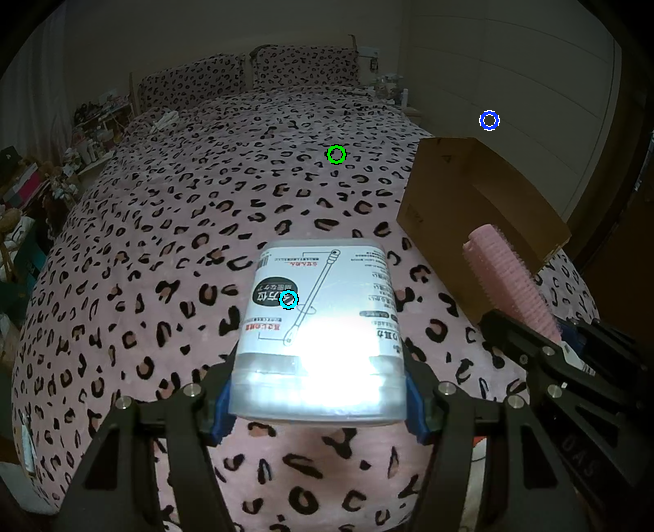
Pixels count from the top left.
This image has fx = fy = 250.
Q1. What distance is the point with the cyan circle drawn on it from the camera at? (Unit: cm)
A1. About 9.1 centimeters

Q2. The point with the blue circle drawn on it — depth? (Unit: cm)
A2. About 94.0 centimeters

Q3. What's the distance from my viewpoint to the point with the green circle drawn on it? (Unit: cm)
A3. About 59.6 centimeters

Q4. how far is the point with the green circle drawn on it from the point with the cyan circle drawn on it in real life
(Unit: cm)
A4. About 59.8 centimeters

